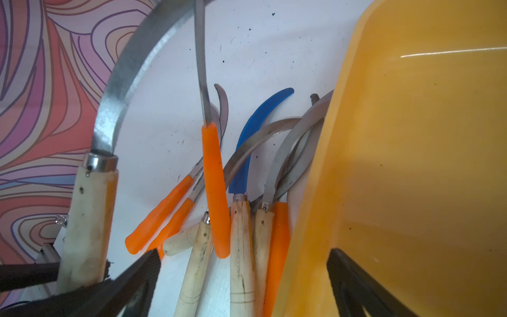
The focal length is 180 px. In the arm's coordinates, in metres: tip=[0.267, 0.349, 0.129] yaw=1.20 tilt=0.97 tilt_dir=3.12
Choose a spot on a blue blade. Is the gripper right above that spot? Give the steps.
Blue blade: at (260, 117)
Where the gripper would land: (292, 252)
Offset right in the image: about -0.029 m
Offset up in the image: about 0.162 m
Image right, in the arm's axes = (cos(yaw), sin(yaw)) = (cos(1.20), sin(1.20)) = (0.362, 0.932)
Image up, in the arm's axes = (-sin(yaw), cos(yaw)) = (-0.932, 0.362)
Move = offset right * image right + offset up * image up = -0.029 * (0.362, 0.932) + 0.162 * (-0.932, 0.362) = (-0.161, 0.032) m
Goal = tip + move = (0.267, 0.349) + (-0.161, 0.032) = (0.106, 0.381) m
Distance to move = sqrt((-0.161)^2 + 0.032^2) = 0.164 m
Lined up (within 0.02 m)? 0.164 >= 0.02, so no
